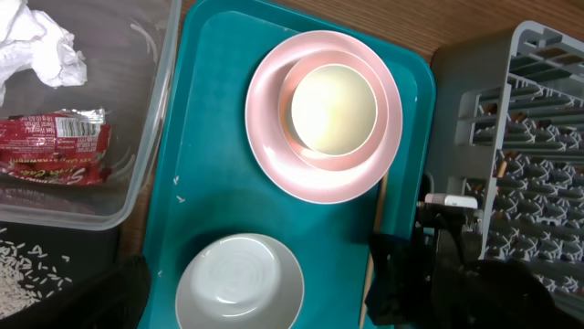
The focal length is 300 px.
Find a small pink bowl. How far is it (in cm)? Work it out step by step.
Location: (341, 164)
Opposite edges: (333, 50), (333, 170)
Size in the image = 170 − 50 = 120 px
Real size ≈ 11.7 cm
Distance = focal length × real size ÷ size in the image = 300 × 11.7 ÷ 120 = 29.2 cm
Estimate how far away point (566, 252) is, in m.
0.445
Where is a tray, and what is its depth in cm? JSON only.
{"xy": [234, 202], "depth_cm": 31.7}
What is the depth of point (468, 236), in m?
0.252
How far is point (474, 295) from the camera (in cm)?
7.4
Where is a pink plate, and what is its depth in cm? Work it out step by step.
Location: (317, 185)
Opposite edges: (323, 31), (323, 203)
Size in the image = 203 − 31 = 172 px
Real size ≈ 18.6 cm
Distance = focal length × real size ÷ size in the image = 300 × 18.6 ÷ 172 = 32.4 cm
